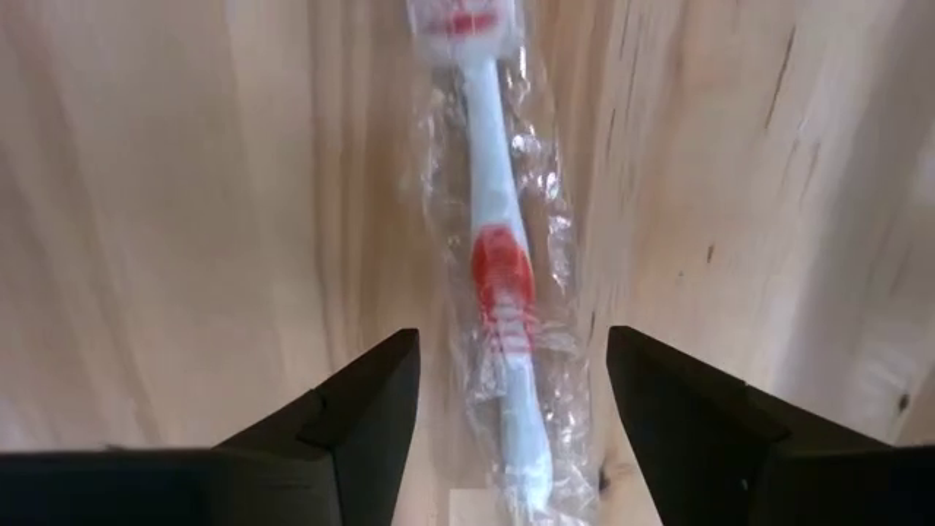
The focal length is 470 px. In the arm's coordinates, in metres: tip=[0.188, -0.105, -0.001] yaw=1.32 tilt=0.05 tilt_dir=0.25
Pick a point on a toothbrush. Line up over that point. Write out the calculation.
Toothbrush: pixel (469, 31)
Going straight down, the gripper lands at: (521, 340)
Offset right in the image ≈ -0.012 m
Offset up in the image ≈ 0.065 m
Image right, in the arm's axes = (cos(yaw), sin(yaw)) = (cos(1.32), sin(1.32)) = (0.248, 0.969)
Image up, in the arm's axes = (-sin(yaw), cos(yaw)) = (-0.969, 0.248)
Move = offset right · image right + offset up · image up = -0.012 · (0.248, 0.969) + 0.065 · (-0.969, 0.248) = (-0.066, 0.004) m
Target = tip + move = (0.188, -0.105) + (-0.066, 0.004) = (0.122, -0.101) m
Length of the move = √((-0.066)² + 0.004²) = 0.066 m
Lined up before moving (within 0.02 m)? 0.066 ≥ 0.02, so no
